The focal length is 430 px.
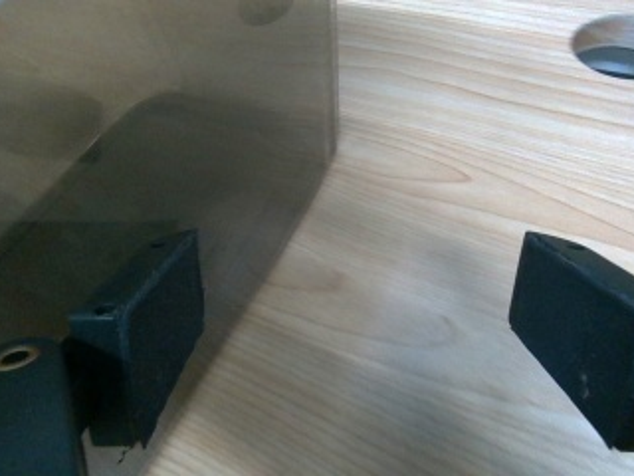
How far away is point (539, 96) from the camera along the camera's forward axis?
0.624 feet

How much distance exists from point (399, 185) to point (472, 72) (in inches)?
3.04

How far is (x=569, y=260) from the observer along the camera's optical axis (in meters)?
0.081

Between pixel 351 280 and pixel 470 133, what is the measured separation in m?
0.085

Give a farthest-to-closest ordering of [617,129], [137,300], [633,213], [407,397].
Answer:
1. [617,129]
2. [633,213]
3. [407,397]
4. [137,300]

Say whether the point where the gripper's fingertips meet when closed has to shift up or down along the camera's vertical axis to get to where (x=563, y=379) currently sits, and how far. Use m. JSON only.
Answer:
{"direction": "down", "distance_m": 0.021}

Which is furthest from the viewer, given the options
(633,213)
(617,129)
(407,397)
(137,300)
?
(617,129)

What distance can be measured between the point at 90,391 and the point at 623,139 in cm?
19.8

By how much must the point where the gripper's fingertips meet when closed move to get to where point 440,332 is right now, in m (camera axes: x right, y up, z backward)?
(0.032, -0.024, -0.027)

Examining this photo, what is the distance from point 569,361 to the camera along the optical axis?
81mm

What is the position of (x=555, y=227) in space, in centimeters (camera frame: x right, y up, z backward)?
(8.5, 0.4, -15.3)

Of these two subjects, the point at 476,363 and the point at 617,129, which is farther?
the point at 617,129

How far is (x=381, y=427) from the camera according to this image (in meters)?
0.126

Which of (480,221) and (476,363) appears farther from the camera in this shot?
(480,221)

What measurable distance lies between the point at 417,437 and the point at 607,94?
0.540 ft

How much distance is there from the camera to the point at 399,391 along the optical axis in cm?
13.1

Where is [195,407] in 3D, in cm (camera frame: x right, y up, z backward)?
(-3.9, -5.5, -13.8)

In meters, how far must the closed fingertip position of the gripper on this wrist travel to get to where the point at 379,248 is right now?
0.050

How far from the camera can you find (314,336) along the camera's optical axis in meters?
0.145

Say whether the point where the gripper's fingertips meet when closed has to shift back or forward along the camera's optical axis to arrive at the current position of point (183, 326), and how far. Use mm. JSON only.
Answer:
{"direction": "back", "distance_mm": 27}

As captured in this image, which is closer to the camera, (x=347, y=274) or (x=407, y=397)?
(x=407, y=397)

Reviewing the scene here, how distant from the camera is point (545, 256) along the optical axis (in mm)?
88

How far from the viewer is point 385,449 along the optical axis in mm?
123

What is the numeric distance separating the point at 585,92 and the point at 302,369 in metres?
0.169

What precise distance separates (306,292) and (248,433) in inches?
1.95

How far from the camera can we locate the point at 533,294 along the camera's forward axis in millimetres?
92

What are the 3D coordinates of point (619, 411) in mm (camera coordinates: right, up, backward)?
(48, -28, -69)
